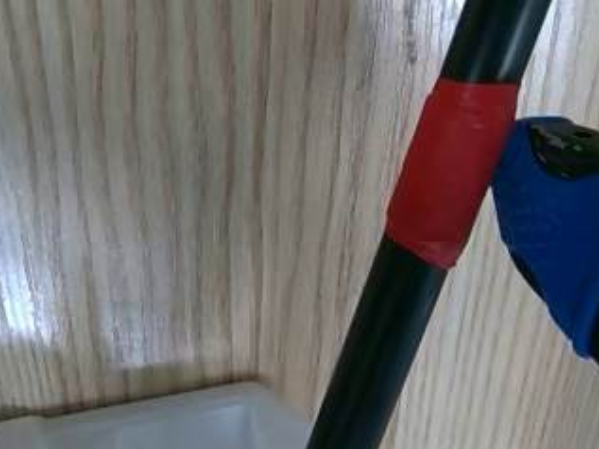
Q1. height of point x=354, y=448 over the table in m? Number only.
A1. 0.048

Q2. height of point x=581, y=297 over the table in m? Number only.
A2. 0.059

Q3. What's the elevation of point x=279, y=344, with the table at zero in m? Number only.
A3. 0.000

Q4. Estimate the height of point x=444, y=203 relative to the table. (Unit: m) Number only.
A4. 0.041

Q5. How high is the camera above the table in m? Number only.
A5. 0.117

